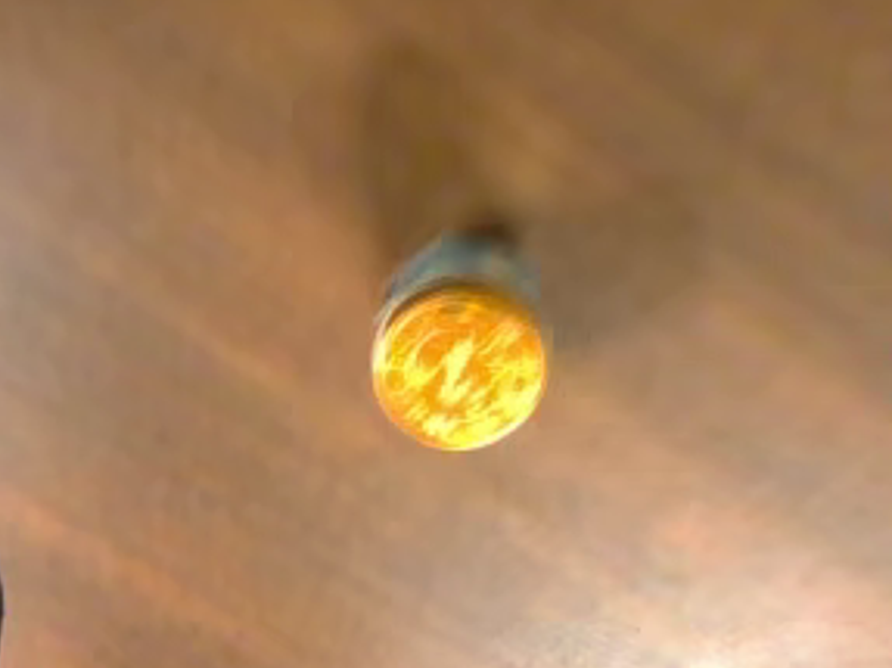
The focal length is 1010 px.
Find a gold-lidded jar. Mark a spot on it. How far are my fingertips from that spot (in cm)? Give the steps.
Where the fingertips would meet: at (486, 546), depth ≈ 9.5 cm
Gold-lidded jar: at (461, 337), depth ≈ 23.9 cm
Forward = object depth − fingertip depth = 23.9 − 9.5 = 14.4 cm
Right of the fingertips ≈ -0.7 cm
Down from the fingertips ≈ 0.1 cm
Distance = √(forward² + right² + down²) = √(14.4² + (-0.7)² + 0.1²) = 14.4 cm
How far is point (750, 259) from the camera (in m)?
0.296
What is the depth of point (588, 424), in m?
0.303
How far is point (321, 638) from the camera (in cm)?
31.1
